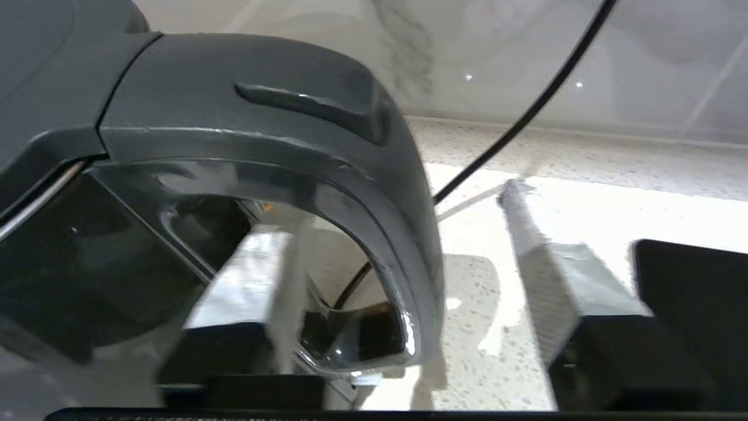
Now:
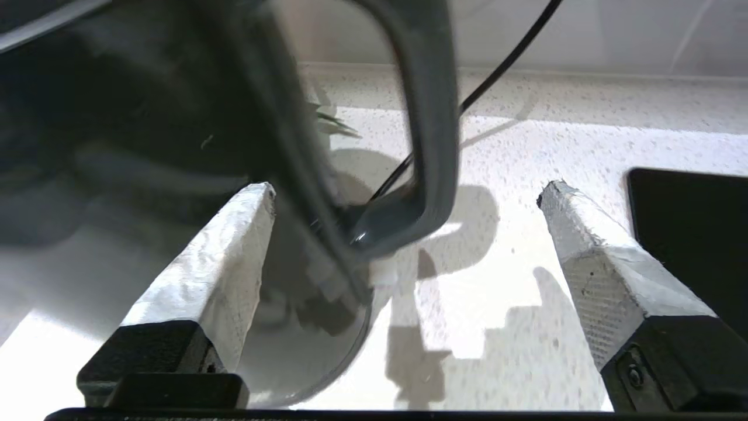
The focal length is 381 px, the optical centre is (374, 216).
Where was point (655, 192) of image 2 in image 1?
[666, 265]
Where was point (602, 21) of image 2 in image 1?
[609, 85]
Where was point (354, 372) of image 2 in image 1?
out of view
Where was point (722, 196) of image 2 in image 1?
[740, 273]
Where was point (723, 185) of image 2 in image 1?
[741, 260]
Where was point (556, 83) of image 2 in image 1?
[560, 143]
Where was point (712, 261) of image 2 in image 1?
[728, 353]
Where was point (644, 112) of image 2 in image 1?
[654, 176]
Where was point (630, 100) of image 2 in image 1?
[640, 163]
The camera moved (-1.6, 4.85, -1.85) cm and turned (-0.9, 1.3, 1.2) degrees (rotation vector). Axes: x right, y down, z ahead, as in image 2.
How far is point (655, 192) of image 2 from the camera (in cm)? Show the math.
Match in image 1: (666, 265)
Lens distortion: small
With the camera's turn undone = (666, 265) rotated by (0.9, -1.3, -1.2) degrees = (653, 252)
Disparity in y = 252 - 192 = 60 px
Pixels from centre = 252 - 216 = 36 px
Depth = (focal length * move down - pixels from centre * move ahead) / disparity = (381 * 4.85 - 36 * (-1.85)) / 60 = (1847.85 - (-66.6)) / 60 = 1914.45 / 60 = 31.9 cm
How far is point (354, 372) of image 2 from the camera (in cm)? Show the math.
Match in image 1: out of view, so can't triangulate
Depth by eye: about 25.7 cm
